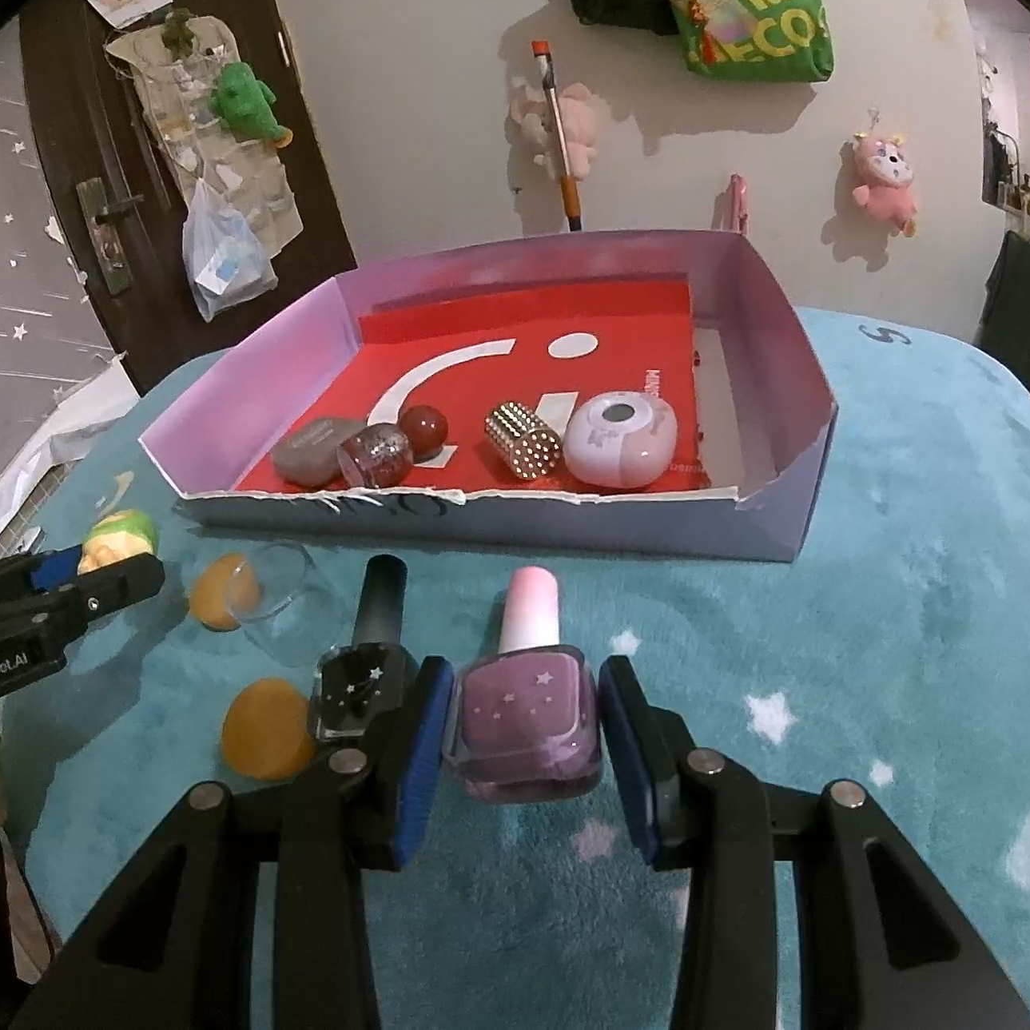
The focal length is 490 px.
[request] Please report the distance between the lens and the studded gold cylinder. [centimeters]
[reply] 20.3
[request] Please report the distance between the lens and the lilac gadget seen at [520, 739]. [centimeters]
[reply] 10.2
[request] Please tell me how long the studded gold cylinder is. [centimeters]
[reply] 3.9
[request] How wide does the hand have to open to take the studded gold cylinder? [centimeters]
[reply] 2.4
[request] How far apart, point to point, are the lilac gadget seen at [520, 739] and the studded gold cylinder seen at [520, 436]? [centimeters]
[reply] 13.4
